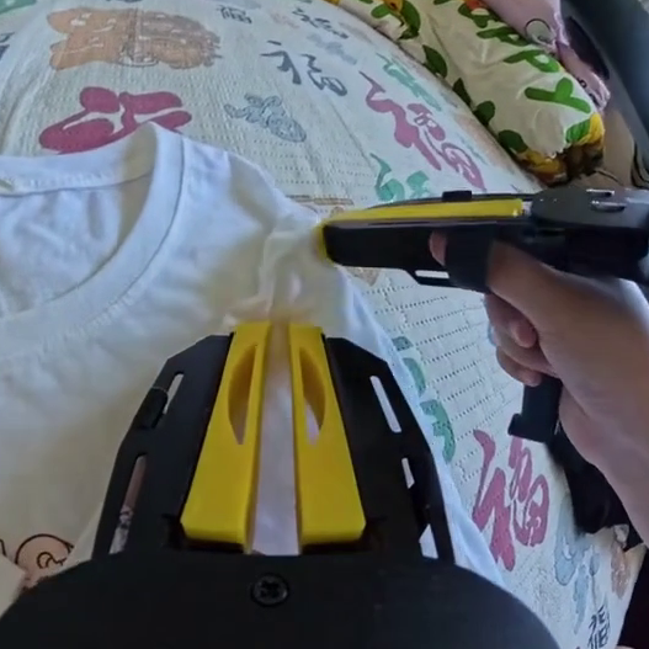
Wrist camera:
Between the point at x=168, y=323 and the point at x=489, y=352, how far is it? Use inches. No need to be exact.
Answer:
about 9 inches
Give me the depth of the point at x=398, y=504. Use inches. No need to be exact.
Answer:
about 3 inches
Which one is farther, camera-wise: the point at x=221, y=493 or the point at x=168, y=323?
Answer:
the point at x=168, y=323
depth of the point at x=281, y=511
Use inches. No need to be exact.
Answer:
about 5 inches
Give the 3D distance separating the point at x=281, y=511 and the point at x=221, y=493. Use inches. No need to be exact.
Answer:
about 3 inches
Tell me the distance from the camera to the point at x=489, y=352. Use inches. No need to be exact.
Answer:
about 10 inches
